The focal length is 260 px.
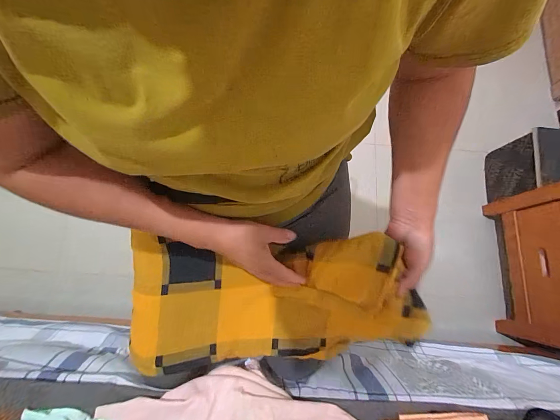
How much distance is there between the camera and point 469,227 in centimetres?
108.5

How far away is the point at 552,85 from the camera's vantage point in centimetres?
118.8

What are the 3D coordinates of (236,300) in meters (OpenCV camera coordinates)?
(-0.072, 0.153, 0.436)

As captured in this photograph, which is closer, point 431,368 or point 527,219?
point 431,368

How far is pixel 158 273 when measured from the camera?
0.427 metres

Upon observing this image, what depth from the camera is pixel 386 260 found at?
1.162 feet

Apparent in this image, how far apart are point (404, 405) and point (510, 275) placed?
73.9 cm

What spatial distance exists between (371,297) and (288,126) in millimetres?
287

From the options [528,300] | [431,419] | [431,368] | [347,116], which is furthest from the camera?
[528,300]

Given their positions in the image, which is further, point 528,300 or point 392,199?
point 528,300

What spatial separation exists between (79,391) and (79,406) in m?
0.023

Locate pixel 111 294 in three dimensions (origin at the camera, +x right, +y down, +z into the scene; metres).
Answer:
(-0.726, 0.367, 1.121)

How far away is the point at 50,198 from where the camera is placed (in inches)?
10.09

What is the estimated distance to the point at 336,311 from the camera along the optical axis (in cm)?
41.4

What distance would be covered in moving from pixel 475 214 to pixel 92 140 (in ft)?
4.266

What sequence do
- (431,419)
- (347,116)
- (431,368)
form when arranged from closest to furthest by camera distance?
(347,116) < (431,419) < (431,368)

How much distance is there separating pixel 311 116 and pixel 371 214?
932mm

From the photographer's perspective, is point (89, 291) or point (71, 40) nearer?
point (71, 40)

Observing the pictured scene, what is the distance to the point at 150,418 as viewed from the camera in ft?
1.342

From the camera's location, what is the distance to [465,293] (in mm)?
1039

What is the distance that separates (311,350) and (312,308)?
0.073 metres

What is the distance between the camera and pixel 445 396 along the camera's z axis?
0.477 meters

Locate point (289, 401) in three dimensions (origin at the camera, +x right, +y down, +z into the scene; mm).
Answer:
(16, 303, 409)
